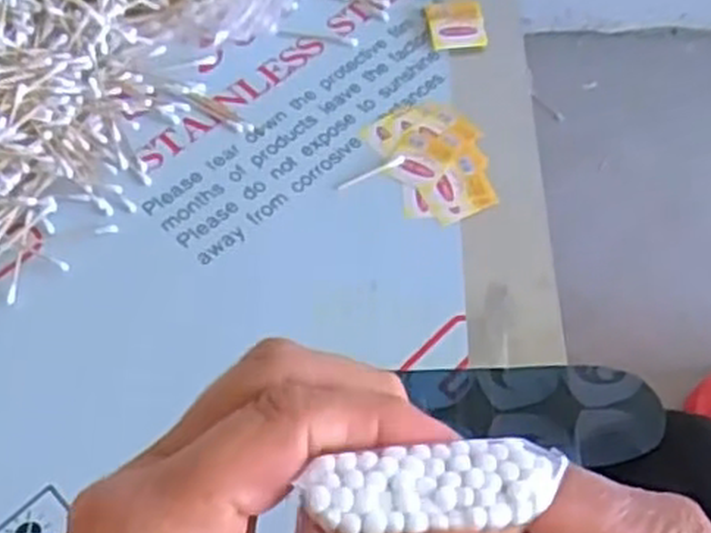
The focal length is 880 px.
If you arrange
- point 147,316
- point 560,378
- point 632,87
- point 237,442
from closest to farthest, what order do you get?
point 237,442 < point 560,378 < point 147,316 < point 632,87

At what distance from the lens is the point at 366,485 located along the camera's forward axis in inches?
7.49

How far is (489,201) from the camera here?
1.878ft

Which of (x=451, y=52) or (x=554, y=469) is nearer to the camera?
(x=554, y=469)

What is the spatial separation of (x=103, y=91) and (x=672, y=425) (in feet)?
1.406

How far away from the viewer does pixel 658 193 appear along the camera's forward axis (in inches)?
44.74

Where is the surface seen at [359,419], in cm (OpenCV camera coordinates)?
(0.1, 3.4, 19.9)

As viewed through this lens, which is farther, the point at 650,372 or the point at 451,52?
the point at 650,372

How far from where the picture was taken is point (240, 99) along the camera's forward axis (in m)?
0.634

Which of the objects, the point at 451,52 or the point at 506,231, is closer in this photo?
the point at 506,231

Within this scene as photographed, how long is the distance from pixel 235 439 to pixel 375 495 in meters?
0.032

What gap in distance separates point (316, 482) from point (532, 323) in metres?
0.355

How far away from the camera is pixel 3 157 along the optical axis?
1.891ft

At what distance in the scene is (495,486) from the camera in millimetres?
195

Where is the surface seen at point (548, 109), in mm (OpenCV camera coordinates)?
(269, -219, 1217)

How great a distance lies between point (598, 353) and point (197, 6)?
22.23 inches

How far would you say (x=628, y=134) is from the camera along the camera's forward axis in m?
1.204

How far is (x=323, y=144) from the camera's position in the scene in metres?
0.607

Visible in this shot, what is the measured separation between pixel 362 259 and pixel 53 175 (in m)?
0.211

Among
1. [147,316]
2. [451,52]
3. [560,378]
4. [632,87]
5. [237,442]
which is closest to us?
[237,442]

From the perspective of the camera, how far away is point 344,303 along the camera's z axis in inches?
21.43

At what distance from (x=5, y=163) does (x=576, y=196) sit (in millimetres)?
755

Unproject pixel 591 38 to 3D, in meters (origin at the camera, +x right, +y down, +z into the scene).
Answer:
(0.351, -0.339, 1.298)
